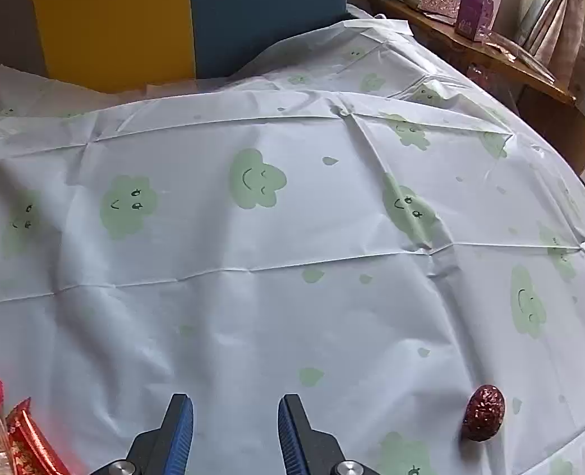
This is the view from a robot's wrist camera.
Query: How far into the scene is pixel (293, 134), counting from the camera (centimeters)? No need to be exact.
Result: approx. 30 centimeters
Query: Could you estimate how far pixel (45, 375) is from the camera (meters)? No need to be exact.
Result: approx. 0.14 meters
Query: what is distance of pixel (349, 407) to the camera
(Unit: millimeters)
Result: approx. 161 millimeters
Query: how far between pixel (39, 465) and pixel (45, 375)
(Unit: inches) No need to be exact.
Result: approx. 2 inches
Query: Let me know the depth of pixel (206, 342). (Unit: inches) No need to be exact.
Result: approx. 7 inches
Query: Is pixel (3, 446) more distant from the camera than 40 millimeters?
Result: yes
